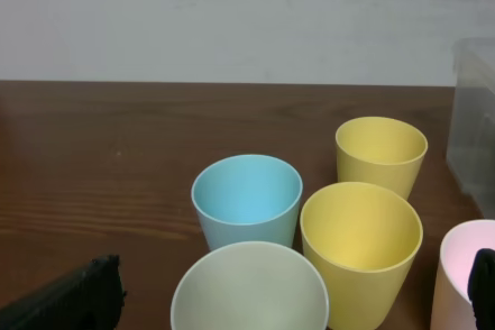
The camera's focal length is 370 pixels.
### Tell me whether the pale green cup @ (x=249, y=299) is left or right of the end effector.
left

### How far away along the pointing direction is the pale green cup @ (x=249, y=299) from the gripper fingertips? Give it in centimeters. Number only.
8.4

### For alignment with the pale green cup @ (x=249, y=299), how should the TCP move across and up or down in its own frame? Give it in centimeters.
left: 2.3, down: 10.9

